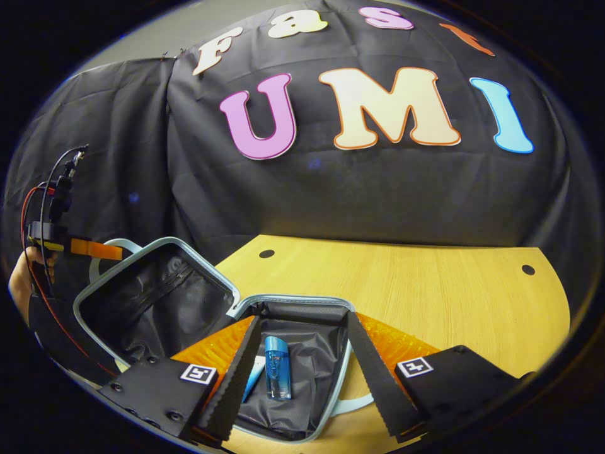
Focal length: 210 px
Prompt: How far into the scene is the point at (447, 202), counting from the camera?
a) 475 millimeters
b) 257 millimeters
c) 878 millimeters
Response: a

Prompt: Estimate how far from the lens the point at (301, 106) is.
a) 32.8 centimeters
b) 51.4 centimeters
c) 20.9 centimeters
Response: b

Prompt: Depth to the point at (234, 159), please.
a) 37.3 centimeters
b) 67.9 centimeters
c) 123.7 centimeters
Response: b

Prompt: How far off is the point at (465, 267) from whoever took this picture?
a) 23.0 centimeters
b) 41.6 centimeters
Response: b

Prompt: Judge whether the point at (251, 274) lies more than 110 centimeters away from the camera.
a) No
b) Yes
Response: a

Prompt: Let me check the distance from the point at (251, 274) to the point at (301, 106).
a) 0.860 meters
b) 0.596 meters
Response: b

